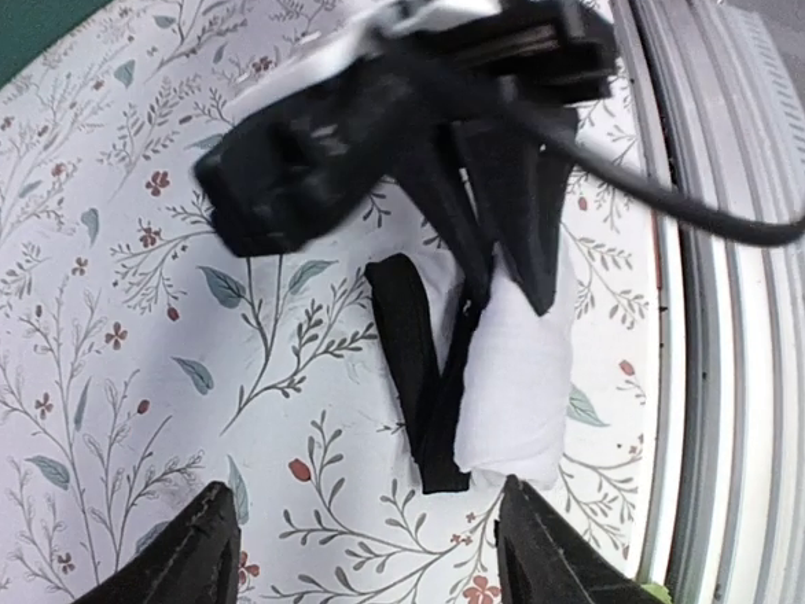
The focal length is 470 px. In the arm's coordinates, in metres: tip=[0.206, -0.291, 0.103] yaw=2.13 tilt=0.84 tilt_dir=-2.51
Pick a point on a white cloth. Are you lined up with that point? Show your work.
White cloth: pixel (515, 400)
Spot straight below the gripper: (387, 481)
Offset right in the picture: about 0.046 m
Offset up in the picture: about 0.029 m
Picture right, in the arm's axes = (cos(yaw), sin(yaw)) = (cos(2.13), sin(2.13)) = (-0.531, 0.848)
Picture up, in the arm's axes = (-sin(yaw), cos(yaw)) = (-0.848, -0.531)
Move = offset right * picture right + offset up * picture up = 0.046 * (-0.531, 0.848) + 0.029 * (-0.848, -0.531) = (-0.049, 0.024) m
Goal = tip + move = (0.206, -0.291) + (-0.049, 0.024) = (0.157, -0.267) m
Length of the move = sqrt((-0.049)^2 + 0.024^2) = 0.055 m
Lined up (within 0.02 m)? 0.055 >= 0.02, so no
